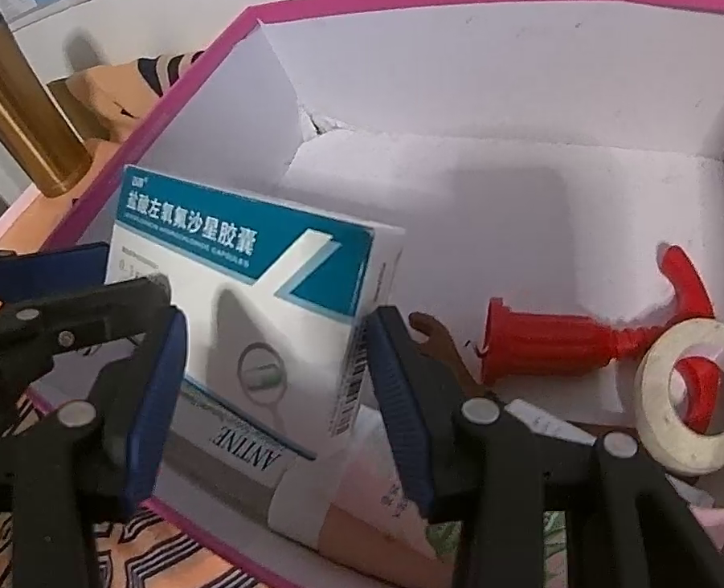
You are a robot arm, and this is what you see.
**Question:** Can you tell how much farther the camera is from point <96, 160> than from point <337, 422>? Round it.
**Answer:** approximately 31 cm

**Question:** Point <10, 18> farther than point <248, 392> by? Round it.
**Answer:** approximately 33 cm

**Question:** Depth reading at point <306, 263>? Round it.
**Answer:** approximately 13 cm

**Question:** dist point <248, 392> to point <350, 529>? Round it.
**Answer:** approximately 6 cm

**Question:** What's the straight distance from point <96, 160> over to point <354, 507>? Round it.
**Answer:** approximately 45 cm

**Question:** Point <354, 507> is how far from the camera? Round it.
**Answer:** approximately 14 cm

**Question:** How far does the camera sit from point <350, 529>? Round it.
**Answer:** approximately 16 cm

